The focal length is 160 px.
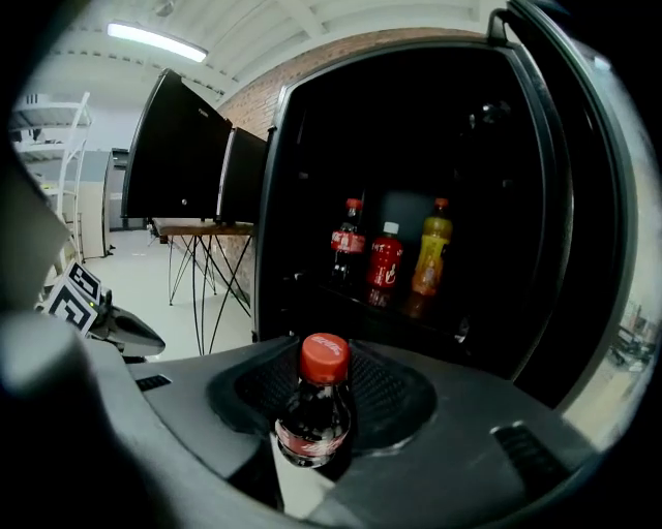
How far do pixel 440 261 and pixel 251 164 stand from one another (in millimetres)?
899

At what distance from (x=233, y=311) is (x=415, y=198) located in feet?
4.895

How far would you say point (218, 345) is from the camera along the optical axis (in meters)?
0.808

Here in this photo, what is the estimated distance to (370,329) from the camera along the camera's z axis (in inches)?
9.36

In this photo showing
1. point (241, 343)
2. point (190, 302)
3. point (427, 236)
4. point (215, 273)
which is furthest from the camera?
point (215, 273)

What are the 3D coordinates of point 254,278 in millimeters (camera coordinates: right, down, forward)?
(-138, 31, 266)

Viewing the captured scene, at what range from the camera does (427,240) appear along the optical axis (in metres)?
0.302

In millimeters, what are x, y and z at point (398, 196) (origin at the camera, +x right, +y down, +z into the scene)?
(174, -166, 367)

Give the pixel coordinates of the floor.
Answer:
[136,278]

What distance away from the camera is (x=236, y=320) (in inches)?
43.12

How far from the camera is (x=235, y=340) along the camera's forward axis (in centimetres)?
89.8

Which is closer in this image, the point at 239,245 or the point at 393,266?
the point at 393,266

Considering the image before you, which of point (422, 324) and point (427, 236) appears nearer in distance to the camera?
point (422, 324)

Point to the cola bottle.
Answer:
(313, 408)

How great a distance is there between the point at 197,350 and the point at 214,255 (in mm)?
1216

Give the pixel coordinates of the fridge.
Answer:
(414, 155)

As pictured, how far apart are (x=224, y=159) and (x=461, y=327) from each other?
0.944 meters

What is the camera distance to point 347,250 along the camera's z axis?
267mm

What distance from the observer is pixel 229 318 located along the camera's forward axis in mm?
1101

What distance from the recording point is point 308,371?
8.7cm
